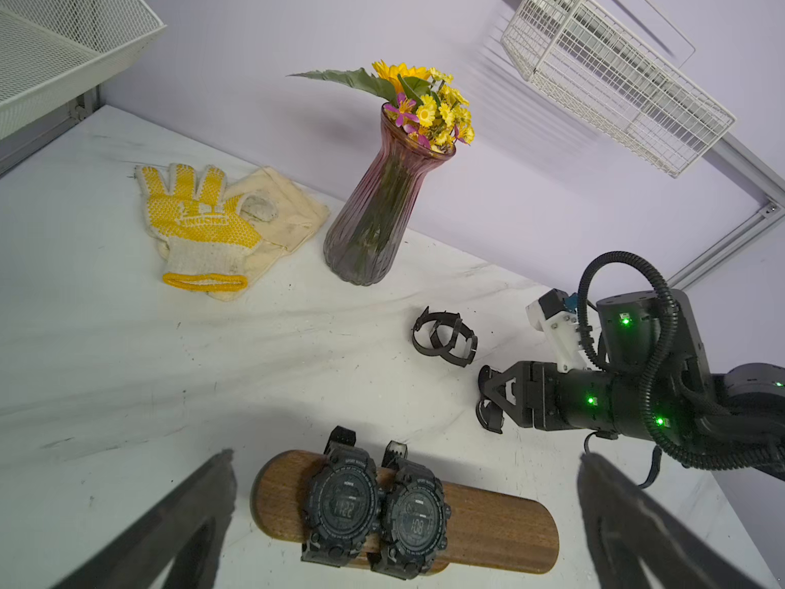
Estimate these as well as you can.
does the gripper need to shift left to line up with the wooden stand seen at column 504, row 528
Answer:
no
